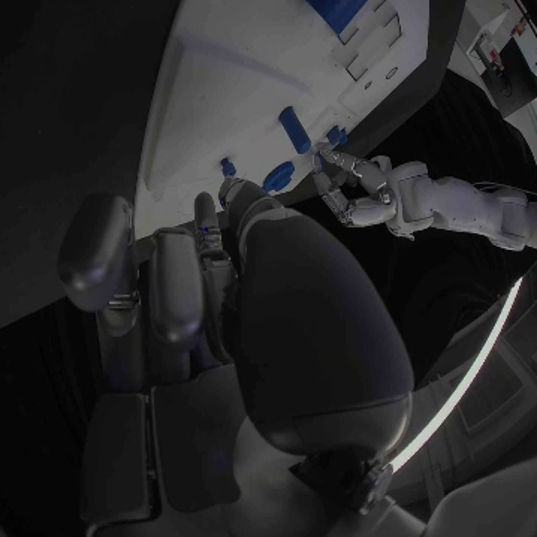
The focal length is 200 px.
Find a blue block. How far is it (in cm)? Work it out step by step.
Pixel: (299, 139)
Endpoints: (284, 111), (305, 150)
Size in the image = √((305 - 284)² + (150 - 111)²) = 44 px
Physical size ≈ 3.6 cm
Distance = focal length × physical size / size in the image = 200 × 3.6 / 44 = 16.4 cm
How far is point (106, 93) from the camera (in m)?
0.085
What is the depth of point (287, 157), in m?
0.293
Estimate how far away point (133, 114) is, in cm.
10.9
